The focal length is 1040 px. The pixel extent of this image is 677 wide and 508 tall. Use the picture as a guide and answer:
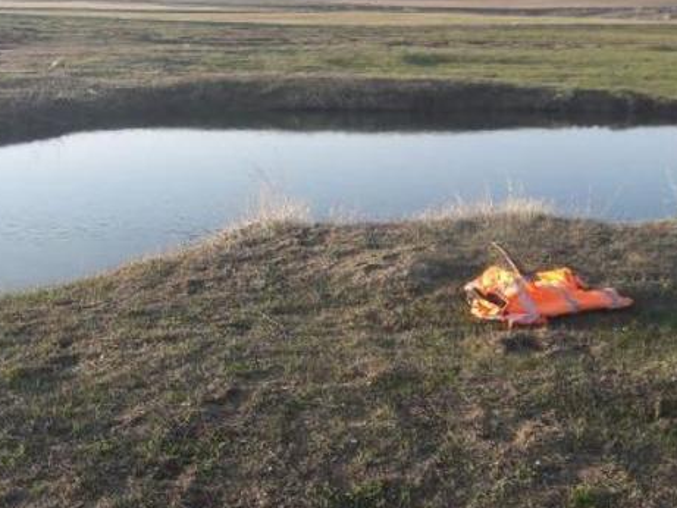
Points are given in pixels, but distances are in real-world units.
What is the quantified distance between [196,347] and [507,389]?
2970 millimetres

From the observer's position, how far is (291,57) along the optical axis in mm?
41957

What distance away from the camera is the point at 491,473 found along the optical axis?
7.62m

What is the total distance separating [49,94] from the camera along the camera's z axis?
31902 millimetres

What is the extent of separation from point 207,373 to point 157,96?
81.4 feet

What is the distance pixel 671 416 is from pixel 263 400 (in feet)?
10.8

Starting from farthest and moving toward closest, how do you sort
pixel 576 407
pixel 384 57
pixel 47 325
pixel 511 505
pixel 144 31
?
pixel 144 31 → pixel 384 57 → pixel 47 325 → pixel 576 407 → pixel 511 505

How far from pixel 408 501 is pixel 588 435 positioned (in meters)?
1.72

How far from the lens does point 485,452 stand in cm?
789

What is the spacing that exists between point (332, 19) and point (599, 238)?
5852cm

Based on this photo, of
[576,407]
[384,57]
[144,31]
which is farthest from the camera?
[144,31]

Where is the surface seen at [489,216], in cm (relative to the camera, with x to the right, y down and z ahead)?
(211, -52, 1479)

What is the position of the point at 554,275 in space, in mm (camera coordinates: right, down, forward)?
(2279, 226, 11227)

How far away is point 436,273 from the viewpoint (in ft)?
39.3

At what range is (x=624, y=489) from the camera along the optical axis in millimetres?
7447

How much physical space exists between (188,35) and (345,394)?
47.6m

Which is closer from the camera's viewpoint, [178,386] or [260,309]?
[178,386]

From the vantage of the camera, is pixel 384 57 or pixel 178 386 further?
pixel 384 57

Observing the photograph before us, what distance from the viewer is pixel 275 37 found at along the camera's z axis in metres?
54.0

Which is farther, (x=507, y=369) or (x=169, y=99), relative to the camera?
(x=169, y=99)

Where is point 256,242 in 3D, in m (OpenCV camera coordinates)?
(-1.10, -0.15, 13.88)

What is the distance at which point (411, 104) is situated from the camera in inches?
1315

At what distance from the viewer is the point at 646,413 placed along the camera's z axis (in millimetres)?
8559
